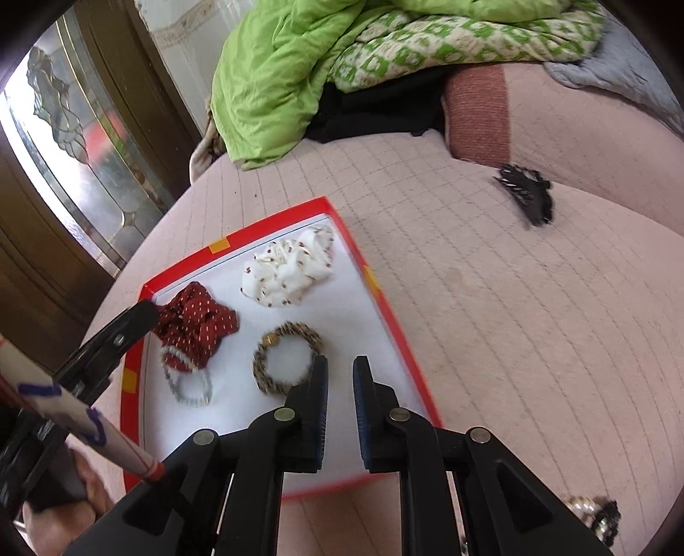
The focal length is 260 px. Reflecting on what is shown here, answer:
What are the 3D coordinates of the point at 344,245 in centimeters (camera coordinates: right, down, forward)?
(0.7, -4.9, 25.7)

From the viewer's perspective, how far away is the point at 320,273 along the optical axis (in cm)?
20.3

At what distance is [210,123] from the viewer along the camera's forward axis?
47.5cm

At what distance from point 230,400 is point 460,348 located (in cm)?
18.5

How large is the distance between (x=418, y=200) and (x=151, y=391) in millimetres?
367

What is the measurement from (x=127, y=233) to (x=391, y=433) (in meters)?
0.943

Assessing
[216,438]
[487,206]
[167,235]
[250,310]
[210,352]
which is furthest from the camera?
[167,235]

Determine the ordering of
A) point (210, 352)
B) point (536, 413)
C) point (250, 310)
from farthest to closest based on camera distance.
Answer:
1. point (250, 310)
2. point (210, 352)
3. point (536, 413)

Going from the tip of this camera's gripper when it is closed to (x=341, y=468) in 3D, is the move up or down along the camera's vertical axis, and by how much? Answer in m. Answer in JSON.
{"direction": "down", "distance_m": 0.077}

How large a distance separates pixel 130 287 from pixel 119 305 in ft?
0.123

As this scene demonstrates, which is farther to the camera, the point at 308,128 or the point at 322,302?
the point at 308,128

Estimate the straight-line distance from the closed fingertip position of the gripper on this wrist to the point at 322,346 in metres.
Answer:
0.068

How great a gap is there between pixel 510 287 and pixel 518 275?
18mm

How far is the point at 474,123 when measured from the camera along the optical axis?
0.992 feet

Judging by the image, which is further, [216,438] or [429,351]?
[429,351]

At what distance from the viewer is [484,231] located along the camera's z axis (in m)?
0.239

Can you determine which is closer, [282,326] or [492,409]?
[492,409]

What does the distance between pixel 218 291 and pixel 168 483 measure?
243mm

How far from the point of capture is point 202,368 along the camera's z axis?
0.206 metres

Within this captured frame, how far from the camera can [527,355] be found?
6.28 inches

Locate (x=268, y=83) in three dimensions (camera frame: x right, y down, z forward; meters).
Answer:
(-0.115, -0.352, 0.321)

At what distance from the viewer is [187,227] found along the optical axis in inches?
15.25

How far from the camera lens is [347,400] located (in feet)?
0.562

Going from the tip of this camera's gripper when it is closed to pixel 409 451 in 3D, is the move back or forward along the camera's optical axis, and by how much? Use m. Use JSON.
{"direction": "back", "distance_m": 0.070}

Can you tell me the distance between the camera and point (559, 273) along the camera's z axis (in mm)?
186

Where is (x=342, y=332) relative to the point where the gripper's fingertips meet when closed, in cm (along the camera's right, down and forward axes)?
(0.3, -0.7, 7.5)

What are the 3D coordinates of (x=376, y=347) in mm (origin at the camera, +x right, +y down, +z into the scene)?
(29, 38, 190)
